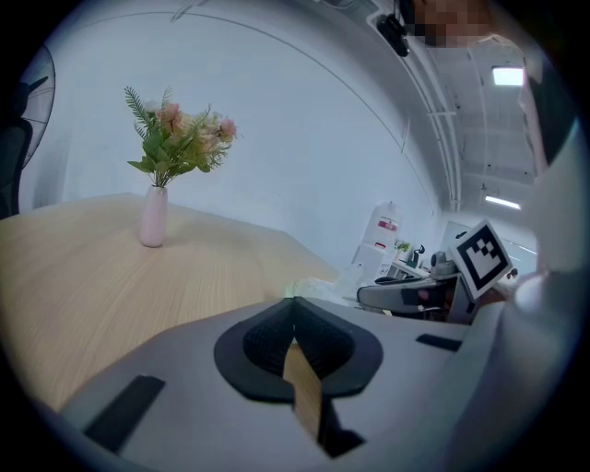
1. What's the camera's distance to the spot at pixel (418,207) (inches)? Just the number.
72
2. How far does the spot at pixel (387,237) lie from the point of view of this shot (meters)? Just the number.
1.16
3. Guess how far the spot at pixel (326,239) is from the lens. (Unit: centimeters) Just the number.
110
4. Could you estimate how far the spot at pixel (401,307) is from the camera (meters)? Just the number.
0.11
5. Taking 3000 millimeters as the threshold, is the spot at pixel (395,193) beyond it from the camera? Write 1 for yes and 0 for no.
0
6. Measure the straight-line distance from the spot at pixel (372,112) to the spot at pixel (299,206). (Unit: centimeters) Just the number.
122
